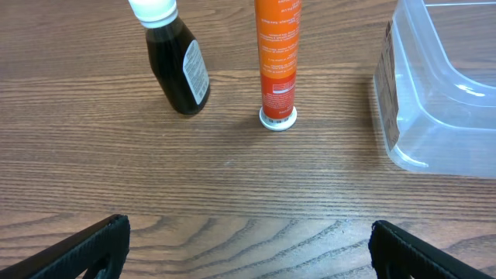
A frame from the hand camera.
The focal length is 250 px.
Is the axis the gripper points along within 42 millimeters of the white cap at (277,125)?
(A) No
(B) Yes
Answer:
B
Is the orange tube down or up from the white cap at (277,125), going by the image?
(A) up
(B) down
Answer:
A
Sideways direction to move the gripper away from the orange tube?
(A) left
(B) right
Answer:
A
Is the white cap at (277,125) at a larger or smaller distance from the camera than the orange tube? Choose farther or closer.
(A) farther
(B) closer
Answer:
A
